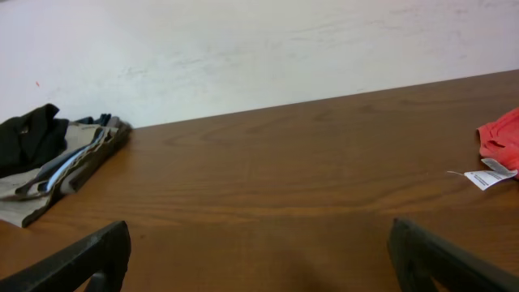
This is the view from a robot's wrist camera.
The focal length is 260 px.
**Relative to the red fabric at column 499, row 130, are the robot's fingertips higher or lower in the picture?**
In the picture, the robot's fingertips appear lower than the red fabric at column 499, row 130.

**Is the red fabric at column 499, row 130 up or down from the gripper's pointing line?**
Go down.

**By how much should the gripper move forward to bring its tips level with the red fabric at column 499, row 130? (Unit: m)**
Looks like 0.249 metres.

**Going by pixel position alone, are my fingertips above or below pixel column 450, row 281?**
The fingertips appear above pixel column 450, row 281 in the frame.

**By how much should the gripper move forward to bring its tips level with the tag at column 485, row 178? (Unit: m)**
Looks like 0.190 metres.

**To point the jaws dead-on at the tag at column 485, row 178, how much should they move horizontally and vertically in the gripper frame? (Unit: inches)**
The gripper should go 10.4 inches to the right and 3.5 inches down.

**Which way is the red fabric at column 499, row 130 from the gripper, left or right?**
My answer: right.

